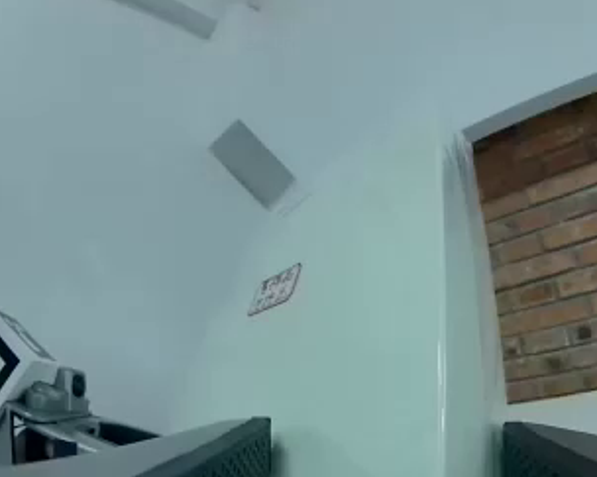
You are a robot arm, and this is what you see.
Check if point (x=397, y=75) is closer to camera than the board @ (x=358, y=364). No
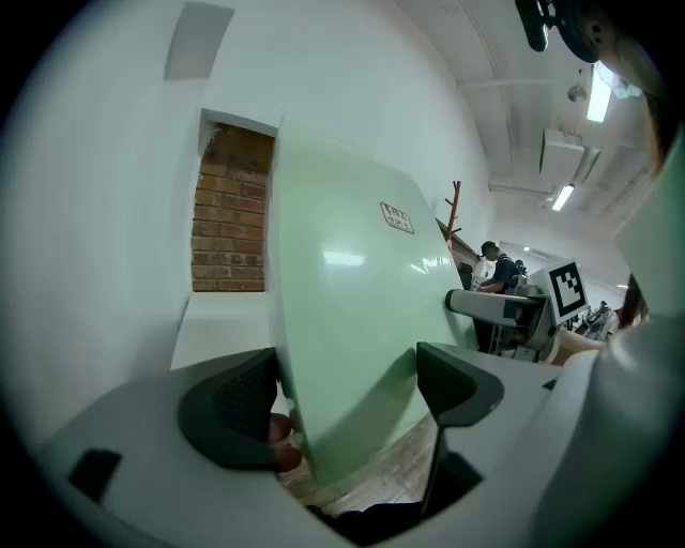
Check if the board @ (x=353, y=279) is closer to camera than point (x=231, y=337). Yes
